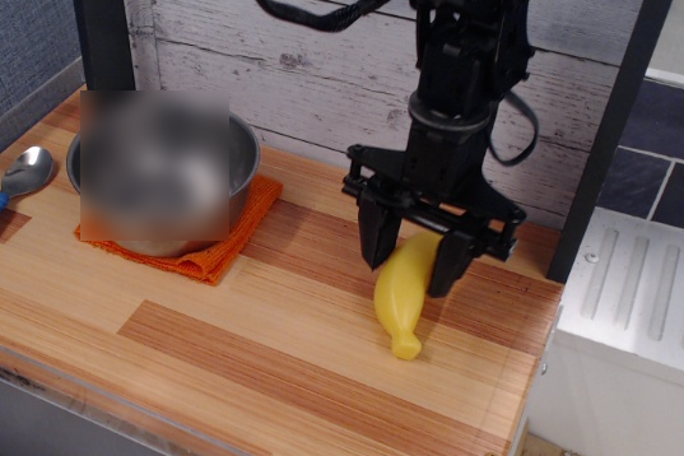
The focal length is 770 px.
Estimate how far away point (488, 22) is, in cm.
33.0
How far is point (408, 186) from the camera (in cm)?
40.8
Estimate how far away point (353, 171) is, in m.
0.438
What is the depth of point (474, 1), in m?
0.309
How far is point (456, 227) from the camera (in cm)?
41.1
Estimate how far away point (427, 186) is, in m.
0.401
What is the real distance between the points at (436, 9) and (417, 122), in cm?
5.4
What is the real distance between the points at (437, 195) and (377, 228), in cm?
4.5
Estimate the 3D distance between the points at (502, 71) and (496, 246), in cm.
9.3
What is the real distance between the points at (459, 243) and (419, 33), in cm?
10.9
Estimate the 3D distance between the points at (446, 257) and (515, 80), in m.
0.097
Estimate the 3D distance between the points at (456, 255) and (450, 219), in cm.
2.0
